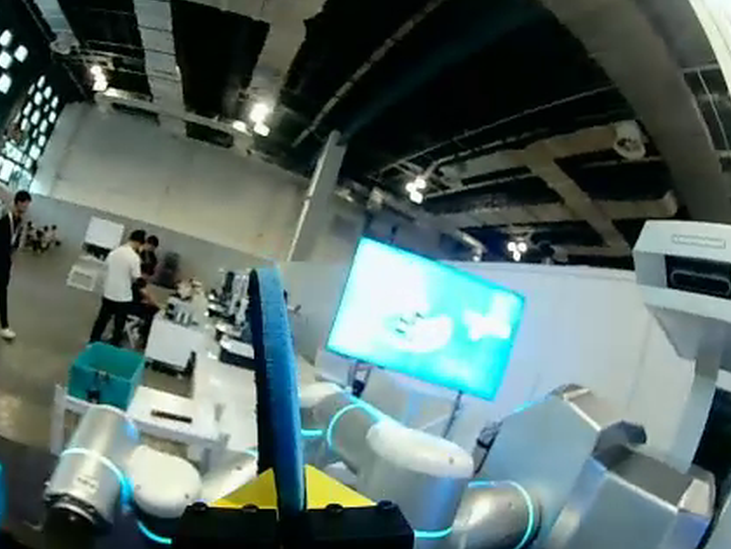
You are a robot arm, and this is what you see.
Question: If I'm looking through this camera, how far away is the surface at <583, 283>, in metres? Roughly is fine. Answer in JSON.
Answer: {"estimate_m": 2.73}

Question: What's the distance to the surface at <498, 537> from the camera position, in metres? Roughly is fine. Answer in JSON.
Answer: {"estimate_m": 0.38}

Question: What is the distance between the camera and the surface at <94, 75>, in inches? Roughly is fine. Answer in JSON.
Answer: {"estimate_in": 211}

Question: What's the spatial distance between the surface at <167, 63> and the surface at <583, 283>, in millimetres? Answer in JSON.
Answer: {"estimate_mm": 6665}

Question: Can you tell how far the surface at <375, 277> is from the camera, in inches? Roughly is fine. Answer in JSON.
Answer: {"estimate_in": 78}

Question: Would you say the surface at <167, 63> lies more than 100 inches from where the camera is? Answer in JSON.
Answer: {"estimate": true}

